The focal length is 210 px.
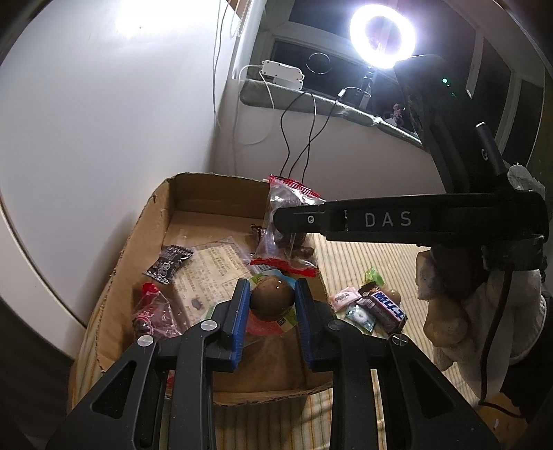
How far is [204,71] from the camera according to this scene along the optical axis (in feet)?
1.071

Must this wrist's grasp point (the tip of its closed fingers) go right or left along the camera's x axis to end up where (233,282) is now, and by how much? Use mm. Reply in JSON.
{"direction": "left", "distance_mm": 33}

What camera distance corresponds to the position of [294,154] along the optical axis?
640mm

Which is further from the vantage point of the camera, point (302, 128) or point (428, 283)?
point (302, 128)

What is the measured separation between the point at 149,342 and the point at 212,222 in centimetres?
23.7

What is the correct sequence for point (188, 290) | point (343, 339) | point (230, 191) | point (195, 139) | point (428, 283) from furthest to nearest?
point (195, 139) → point (230, 191) → point (188, 290) → point (428, 283) → point (343, 339)

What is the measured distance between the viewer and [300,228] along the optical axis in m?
0.140

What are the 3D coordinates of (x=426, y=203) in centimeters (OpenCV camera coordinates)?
(5.7, -1.0, 6.4)

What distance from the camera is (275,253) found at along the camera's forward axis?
0.529ft

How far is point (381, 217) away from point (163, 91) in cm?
30.6

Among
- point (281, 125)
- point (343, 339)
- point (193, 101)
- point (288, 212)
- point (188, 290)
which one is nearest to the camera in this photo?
point (343, 339)

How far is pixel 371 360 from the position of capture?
6.3 cm

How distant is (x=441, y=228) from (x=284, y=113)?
60.1cm

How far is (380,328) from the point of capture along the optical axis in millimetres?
219

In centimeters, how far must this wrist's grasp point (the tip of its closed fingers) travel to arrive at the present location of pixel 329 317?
5.2

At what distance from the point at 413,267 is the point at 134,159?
0.473 metres

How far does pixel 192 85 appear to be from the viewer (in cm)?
30.5

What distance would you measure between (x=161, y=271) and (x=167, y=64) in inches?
10.42

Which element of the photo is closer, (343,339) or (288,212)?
(343,339)

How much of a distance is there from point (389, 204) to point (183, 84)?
0.359 metres

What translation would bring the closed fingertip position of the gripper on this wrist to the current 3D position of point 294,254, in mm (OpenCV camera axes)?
(18, -15, 35)

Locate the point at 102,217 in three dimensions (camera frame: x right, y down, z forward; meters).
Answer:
(-0.179, -0.013, 0.171)

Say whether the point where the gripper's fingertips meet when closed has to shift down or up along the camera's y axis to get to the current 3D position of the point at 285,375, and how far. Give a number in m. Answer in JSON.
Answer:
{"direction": "down", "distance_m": 0.094}

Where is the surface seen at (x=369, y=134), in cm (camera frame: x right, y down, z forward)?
(31.0, -30.5, 58.1)

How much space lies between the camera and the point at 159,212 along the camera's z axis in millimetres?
231

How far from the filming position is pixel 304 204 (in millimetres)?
170

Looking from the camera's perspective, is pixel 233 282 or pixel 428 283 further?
pixel 233 282
